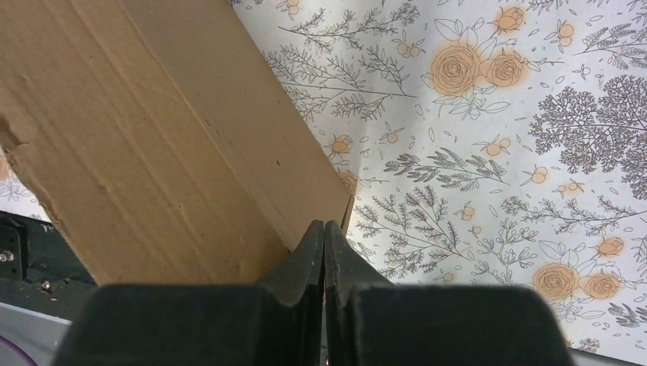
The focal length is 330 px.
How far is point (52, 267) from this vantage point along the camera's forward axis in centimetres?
39.1

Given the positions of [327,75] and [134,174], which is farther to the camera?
[327,75]

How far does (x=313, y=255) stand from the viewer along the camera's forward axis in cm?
10.0

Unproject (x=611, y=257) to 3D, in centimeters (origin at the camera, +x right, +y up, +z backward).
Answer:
(26.0, -6.4, -29.7)

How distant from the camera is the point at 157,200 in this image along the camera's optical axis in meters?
0.125

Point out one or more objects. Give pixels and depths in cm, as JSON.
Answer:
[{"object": "box", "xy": [152, 137], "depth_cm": 12.7}]

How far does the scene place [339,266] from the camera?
0.090m

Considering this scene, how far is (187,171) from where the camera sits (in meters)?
0.128

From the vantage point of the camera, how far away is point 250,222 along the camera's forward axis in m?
0.132

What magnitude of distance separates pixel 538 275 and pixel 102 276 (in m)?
0.346

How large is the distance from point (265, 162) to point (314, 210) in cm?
4.4

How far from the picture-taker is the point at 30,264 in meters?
0.395

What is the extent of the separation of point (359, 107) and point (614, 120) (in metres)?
0.213

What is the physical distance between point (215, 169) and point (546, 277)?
323mm

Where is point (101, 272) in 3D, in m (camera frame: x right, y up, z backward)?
(-0.082, -0.031, -0.119)

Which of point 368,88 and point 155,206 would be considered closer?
point 155,206

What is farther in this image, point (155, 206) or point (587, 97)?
point (587, 97)

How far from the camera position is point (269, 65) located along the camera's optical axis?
30.3 cm
